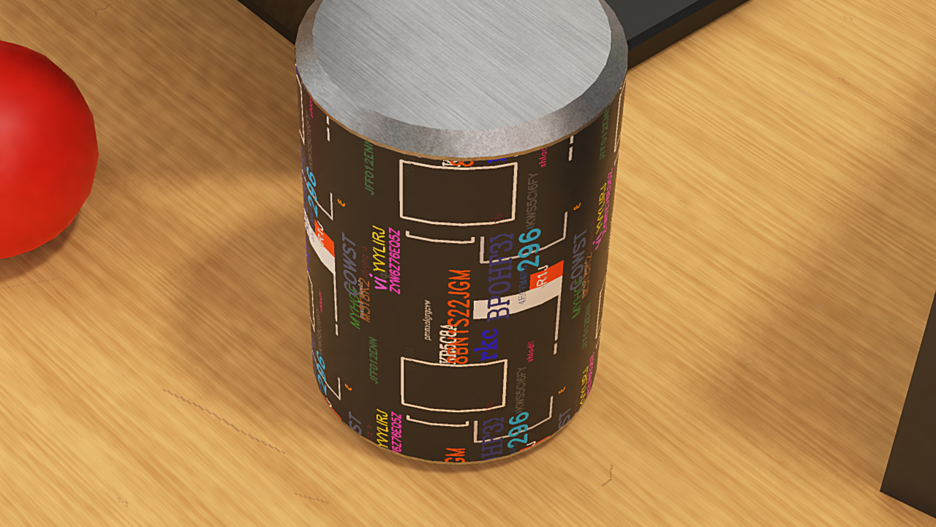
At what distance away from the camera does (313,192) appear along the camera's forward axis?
0.434 metres

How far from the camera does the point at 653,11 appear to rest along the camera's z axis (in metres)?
0.588

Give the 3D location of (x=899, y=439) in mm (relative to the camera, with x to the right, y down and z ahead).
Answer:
(103, 42, 458)

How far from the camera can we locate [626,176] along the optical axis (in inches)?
21.75

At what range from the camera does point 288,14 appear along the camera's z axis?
0.569m

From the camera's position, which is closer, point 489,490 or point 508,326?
point 508,326

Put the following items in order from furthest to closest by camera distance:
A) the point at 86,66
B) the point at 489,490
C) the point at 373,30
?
the point at 86,66, the point at 489,490, the point at 373,30

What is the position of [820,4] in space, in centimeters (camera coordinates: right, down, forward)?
(11.3, -8.3, 61.1)

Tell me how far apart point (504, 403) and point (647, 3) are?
0.181 m

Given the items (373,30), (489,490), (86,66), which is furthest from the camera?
(86,66)

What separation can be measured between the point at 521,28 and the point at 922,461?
5.64 inches

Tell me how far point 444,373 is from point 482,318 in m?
0.021

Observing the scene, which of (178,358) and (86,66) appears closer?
(178,358)

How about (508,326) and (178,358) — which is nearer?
(508,326)

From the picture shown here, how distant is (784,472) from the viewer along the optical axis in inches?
18.78

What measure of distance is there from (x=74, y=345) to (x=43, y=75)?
0.071 meters

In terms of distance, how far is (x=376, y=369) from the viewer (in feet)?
1.490

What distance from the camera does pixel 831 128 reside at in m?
0.569

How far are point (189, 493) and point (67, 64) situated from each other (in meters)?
0.172

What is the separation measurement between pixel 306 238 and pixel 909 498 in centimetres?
16.1

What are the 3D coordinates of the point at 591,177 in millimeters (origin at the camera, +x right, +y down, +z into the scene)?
(27, -19, 422)

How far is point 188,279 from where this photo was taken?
20.47 inches

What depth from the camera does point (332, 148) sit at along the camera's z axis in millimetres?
414
